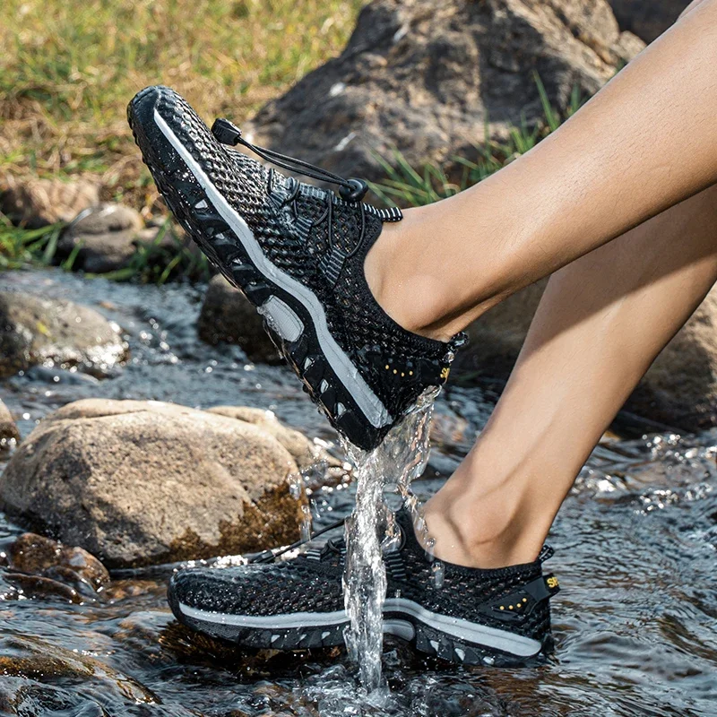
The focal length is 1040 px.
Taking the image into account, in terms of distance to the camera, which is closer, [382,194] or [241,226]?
[241,226]

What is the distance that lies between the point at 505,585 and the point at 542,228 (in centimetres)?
68

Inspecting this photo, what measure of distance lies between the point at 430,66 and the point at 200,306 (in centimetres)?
162

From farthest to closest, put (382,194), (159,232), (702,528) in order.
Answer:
(159,232) → (382,194) → (702,528)

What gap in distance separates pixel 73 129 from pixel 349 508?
14.0 feet

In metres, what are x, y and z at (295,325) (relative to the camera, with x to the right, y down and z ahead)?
(-0.10, -0.05, 1.64)

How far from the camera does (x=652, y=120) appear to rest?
144 cm

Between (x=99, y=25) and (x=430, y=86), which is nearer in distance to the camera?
(x=430, y=86)

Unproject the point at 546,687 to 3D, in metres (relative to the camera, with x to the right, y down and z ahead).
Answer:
(0.31, 0.55, 1.74)

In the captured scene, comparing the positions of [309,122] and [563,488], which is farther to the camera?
[309,122]

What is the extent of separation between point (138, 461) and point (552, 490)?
949 mm

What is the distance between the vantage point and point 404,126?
4.70 meters

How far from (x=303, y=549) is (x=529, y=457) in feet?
2.38

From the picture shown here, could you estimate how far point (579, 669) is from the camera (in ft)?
5.95

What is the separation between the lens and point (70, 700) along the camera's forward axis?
1.54m

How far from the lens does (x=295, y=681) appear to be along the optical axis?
5.75 feet

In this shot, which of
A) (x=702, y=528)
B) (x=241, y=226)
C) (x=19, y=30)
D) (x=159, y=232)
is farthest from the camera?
(x=19, y=30)

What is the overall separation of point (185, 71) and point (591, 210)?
591 centimetres

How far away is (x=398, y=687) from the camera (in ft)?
5.70

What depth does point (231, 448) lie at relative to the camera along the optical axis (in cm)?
244

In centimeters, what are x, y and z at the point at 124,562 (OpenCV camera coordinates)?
(-50, 44, 223)

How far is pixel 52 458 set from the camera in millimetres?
2312

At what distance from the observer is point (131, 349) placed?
158 inches
